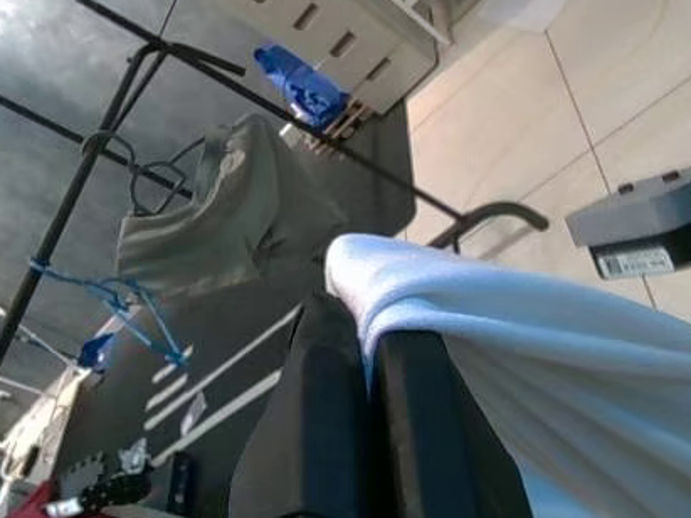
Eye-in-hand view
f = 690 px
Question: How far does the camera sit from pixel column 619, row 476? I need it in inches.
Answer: 4.7 inches.

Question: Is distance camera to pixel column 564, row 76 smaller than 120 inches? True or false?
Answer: True.

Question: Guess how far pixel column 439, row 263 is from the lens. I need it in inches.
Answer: 4.0 inches.

